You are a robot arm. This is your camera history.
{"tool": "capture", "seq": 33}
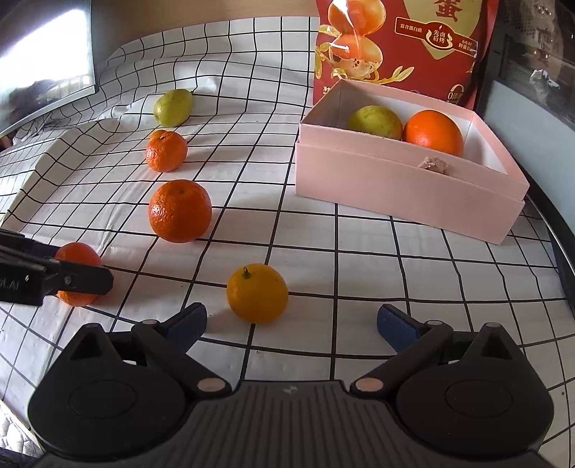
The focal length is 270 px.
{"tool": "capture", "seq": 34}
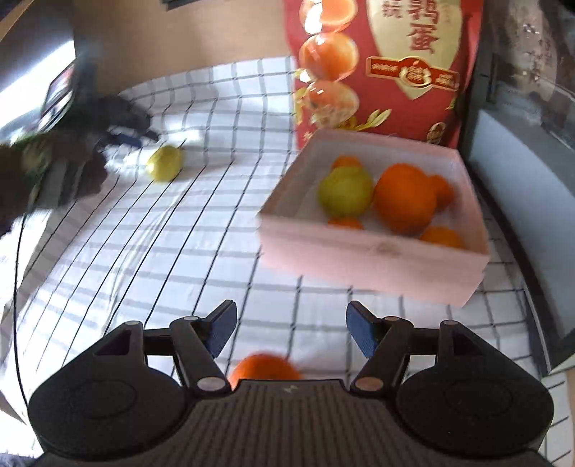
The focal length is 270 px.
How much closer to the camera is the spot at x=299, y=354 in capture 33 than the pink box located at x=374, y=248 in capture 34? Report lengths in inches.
2.3in.
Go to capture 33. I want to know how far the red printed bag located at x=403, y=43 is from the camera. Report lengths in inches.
About 10.1in.
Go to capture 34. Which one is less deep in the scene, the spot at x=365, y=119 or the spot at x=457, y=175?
The spot at x=457, y=175.
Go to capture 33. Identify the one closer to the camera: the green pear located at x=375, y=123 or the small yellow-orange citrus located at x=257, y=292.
The small yellow-orange citrus.
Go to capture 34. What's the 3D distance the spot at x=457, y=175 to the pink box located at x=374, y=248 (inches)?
About 7.3in.
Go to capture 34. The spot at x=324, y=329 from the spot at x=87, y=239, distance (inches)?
About 14.7in.
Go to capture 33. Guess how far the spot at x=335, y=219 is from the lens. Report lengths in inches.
About 8.5in.
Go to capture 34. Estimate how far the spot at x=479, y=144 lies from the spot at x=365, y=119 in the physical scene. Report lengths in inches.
About 6.8in.
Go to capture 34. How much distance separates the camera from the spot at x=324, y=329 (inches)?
About 8.4in.
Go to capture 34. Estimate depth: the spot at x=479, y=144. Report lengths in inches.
About 11.5in.
